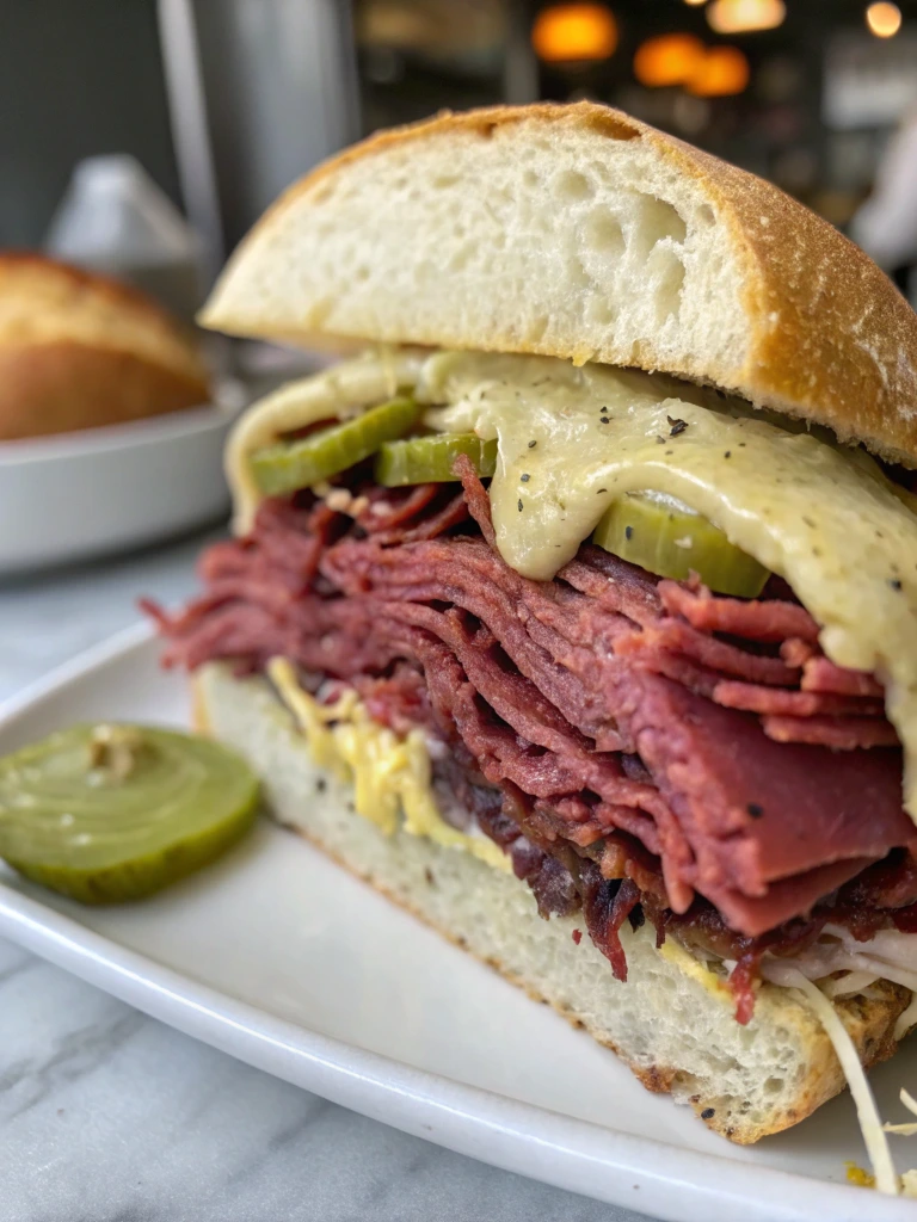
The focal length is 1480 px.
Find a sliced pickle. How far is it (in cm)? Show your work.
Pixel: (677, 544)
Edge pixels: (605, 513), (764, 581)
Apparent size = √((764 − 605)² + (581 − 513)²) = 173 px
True size ≈ 2.7 cm
Depth = focal length × true size ÷ apparent size = 1480 × 2.7 ÷ 173 = 23.1 cm
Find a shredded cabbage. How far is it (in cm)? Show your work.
Pixel: (851, 1075)
Edge pixels: (795, 968), (898, 1192)
Apparent size = √((898 − 795)² + (1192 − 968)²) = 247 px
True size ≈ 3.7 cm
Depth = focal length × true size ÷ apparent size = 1480 × 3.7 ÷ 247 = 22.2 cm
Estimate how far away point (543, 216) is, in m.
0.271
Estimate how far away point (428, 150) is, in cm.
29.1
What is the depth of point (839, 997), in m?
0.239
